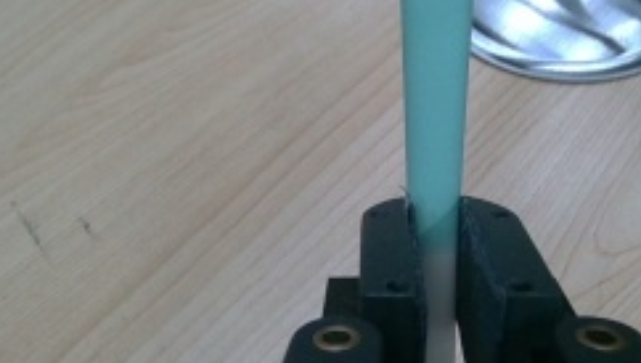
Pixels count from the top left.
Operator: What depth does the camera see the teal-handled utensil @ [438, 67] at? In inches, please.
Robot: about 3.3 in
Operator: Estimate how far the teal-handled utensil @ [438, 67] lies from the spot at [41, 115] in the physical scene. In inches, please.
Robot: about 10.7 in
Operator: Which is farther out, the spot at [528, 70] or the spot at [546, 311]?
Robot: the spot at [528, 70]
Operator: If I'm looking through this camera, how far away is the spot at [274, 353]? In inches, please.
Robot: about 8.8 in
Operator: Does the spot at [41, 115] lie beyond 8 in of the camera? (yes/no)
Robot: yes
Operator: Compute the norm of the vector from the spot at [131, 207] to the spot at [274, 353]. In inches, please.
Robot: about 3.8 in
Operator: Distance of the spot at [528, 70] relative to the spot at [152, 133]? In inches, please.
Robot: about 7.0 in
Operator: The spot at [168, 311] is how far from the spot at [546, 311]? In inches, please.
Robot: about 7.7 in
